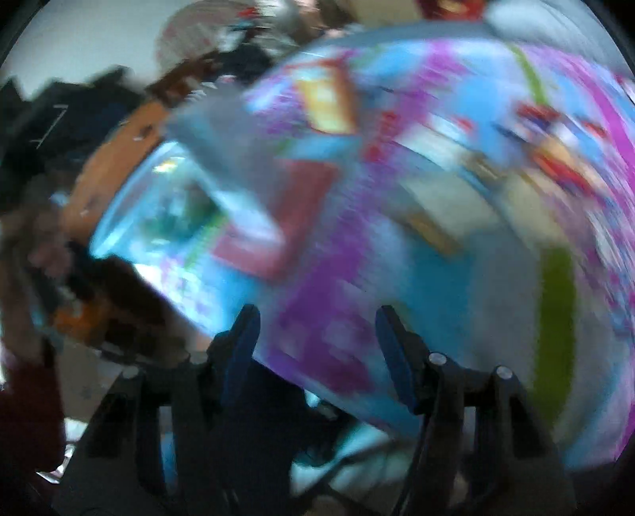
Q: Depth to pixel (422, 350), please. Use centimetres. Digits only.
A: 8.1
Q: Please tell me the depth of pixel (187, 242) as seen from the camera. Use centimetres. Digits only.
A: 35.9
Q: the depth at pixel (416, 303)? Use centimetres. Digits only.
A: 18.1
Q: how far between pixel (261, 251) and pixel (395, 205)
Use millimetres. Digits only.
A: 150
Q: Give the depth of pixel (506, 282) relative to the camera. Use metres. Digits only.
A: 0.153
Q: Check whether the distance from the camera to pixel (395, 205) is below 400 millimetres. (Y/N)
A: Y
